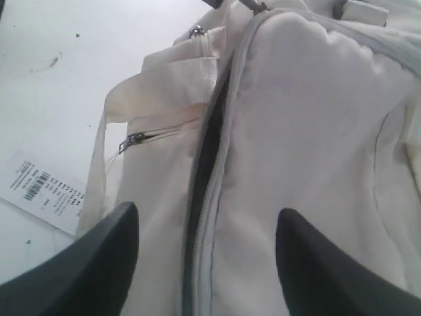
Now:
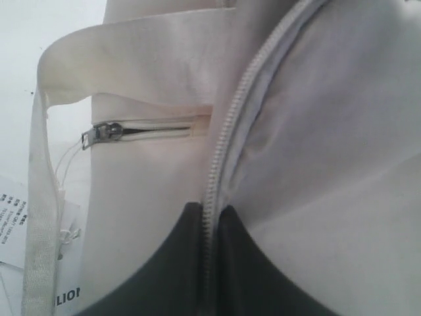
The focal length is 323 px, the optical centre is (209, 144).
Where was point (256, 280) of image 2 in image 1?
on the gripper
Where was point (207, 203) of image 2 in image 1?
moved
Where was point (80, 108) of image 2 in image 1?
[118, 137]
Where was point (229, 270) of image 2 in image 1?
on the gripper
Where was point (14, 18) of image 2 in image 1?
[86, 84]
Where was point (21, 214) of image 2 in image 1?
[72, 198]
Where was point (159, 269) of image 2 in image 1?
on the gripper
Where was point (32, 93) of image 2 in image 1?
[90, 127]
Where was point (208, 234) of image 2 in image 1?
on the gripper
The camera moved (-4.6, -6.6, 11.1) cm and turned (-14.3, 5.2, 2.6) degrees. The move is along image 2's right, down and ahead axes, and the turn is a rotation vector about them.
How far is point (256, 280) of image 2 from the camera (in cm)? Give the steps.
Same point in image 1: it moves with the camera, so can't triangulate
Estimated depth ~ 7.2 cm
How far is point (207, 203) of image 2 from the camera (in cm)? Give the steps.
Same point in image 1: it moved, so can't triangulate
Estimated depth ~ 10.1 cm
